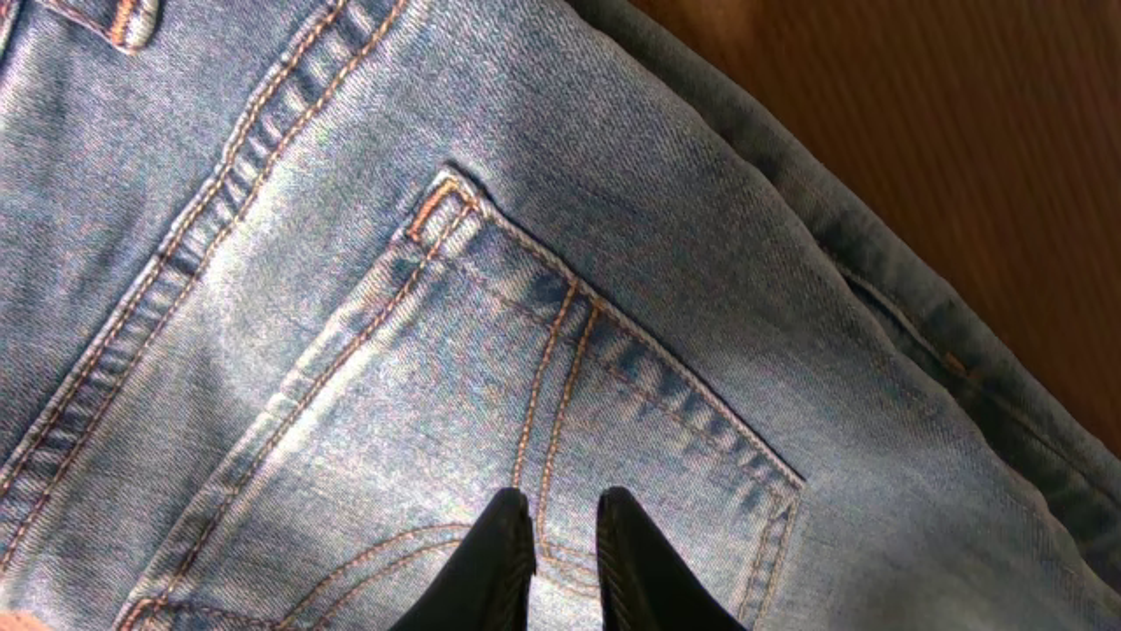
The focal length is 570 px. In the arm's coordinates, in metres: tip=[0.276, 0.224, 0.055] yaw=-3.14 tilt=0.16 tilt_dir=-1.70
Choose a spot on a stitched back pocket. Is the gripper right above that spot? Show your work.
Stitched back pocket: at (477, 384)
Where the gripper would land: (558, 433)
Offset right in the picture ≈ -0.016 m
Offset up in the picture ≈ 0.012 m
Picture right, in the arm's axes = (cos(yaw), sin(yaw)) = (cos(-3.14), sin(-3.14)) = (-1.000, -0.002)
Picture up, in the arm's axes = (-sin(yaw), cos(yaw)) = (0.002, -1.000)
Move = offset right × picture right + offset up × picture up = -0.016 × (-1.000, -0.002) + 0.012 × (0.002, -1.000) = (0.016, -0.012) m
Goal = tip + move = (0.276, 0.224) + (0.016, -0.012) = (0.292, 0.212) m
Distance to move = √(0.016² + (-0.012)²) = 0.02000 m
Lined up (within 0.02 m)? 0.02000 ≥ 0.02, so no
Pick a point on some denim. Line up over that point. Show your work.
Denim: at (433, 256)
Where the gripper would land: (558, 433)
Offset right in the picture ≈ -0.023 m
Offset up in the picture ≈ 0.040 m
Picture right, in the arm's axes = (cos(yaw), sin(yaw)) = (cos(-3.14), sin(-3.14)) = (-1.000, -0.002)
Picture up, in the arm's axes = (-sin(yaw), cos(yaw)) = (0.002, -1.000)
Move = offset right × picture right + offset up × picture up = -0.023 × (-1.000, -0.002) + 0.040 × (0.002, -1.000) = (0.023, -0.040) m
Goal = tip + move = (0.276, 0.224) + (0.023, -0.040) = (0.299, 0.184) m
Distance to move = √(0.023² + (-0.040)²) = 0.046 m
Lined up before moving (within 0.02 m)? 0.046 ≥ 0.02, so no
